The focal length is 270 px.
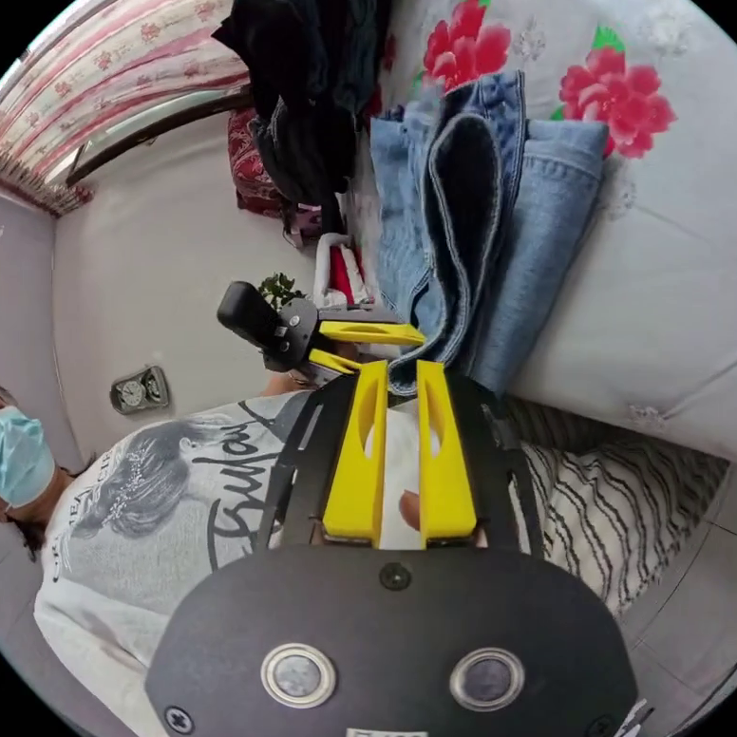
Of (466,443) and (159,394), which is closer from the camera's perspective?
(466,443)

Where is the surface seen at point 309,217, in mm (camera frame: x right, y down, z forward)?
(-315, -770, 1238)

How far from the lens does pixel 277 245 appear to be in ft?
5.045

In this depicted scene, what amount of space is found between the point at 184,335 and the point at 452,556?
184.8 centimetres

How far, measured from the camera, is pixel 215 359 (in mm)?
1509

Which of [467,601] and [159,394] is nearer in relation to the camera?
[467,601]

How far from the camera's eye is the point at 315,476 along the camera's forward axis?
0.072 m

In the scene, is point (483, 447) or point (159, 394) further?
point (159, 394)

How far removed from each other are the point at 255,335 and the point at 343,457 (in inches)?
8.34

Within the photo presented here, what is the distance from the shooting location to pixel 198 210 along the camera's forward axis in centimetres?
142.1

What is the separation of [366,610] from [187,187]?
89.10 inches

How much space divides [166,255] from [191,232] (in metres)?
0.219

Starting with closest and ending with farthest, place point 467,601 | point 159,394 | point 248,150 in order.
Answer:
point 467,601 → point 248,150 → point 159,394

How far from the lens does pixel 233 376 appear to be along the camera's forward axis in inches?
60.43

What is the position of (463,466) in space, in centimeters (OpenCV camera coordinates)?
(2.7, 2.8, 7.1)

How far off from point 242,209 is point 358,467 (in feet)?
6.355

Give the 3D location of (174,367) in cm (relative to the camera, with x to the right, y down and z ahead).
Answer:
(-122.5, -1.1, 145.5)

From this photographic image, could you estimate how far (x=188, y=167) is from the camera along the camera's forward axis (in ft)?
4.487

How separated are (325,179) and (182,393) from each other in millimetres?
1501

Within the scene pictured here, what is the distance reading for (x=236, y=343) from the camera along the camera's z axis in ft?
5.066

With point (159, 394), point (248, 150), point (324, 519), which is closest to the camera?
point (324, 519)

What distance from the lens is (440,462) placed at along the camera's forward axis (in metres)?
0.073

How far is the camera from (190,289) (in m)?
1.450
